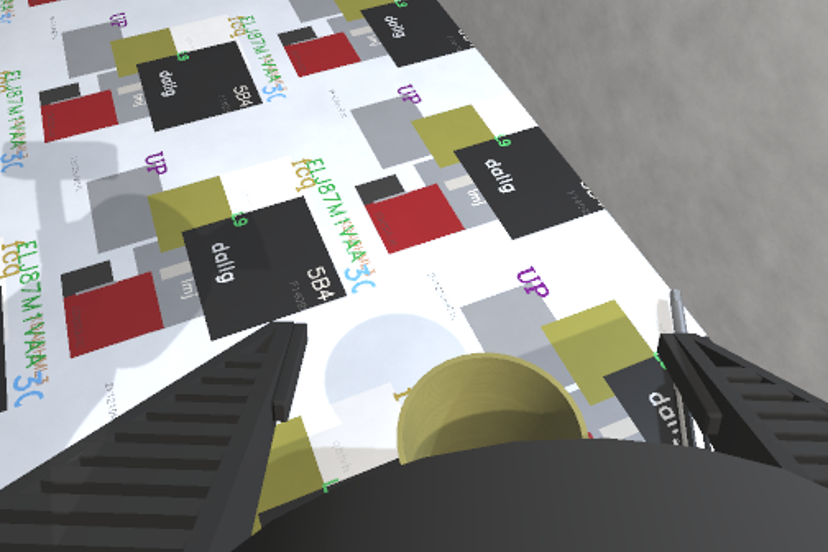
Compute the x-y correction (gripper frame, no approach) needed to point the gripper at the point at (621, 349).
right 127 mm, down 193 mm
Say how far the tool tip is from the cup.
about 278 mm
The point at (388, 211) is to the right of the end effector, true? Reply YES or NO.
NO
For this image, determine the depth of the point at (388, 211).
about 559 mm
